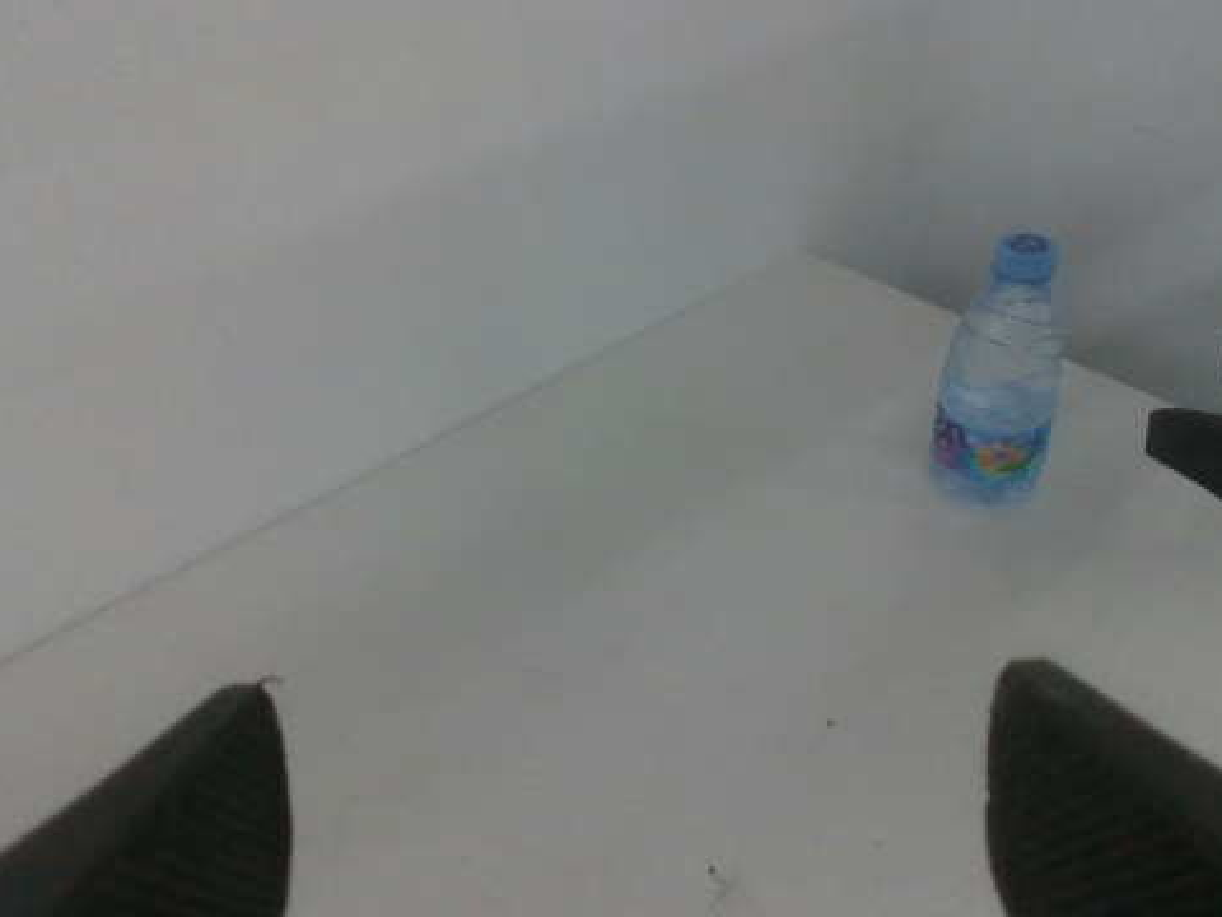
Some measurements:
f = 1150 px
Q: How wide is the bottle, for grasping purposes?
A: Maybe 6.3 centimeters.
Q: Give me the range from the camera to the bottle.
A: That's 63.1 centimeters.
